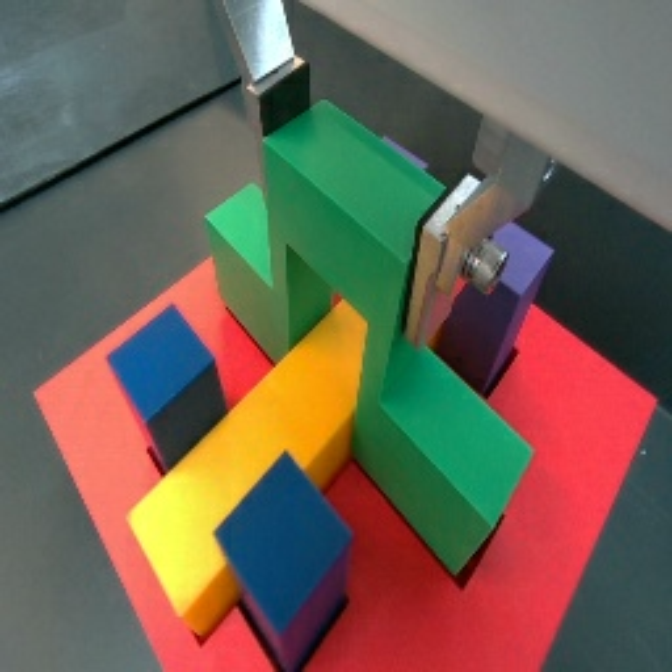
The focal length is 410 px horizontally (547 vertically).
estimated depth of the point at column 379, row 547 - 7 inches
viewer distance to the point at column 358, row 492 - 7 inches
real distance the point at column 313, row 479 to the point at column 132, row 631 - 5 inches
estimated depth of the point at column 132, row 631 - 8 inches
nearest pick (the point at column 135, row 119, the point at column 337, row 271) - The point at column 337, row 271
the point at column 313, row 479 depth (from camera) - 7 inches
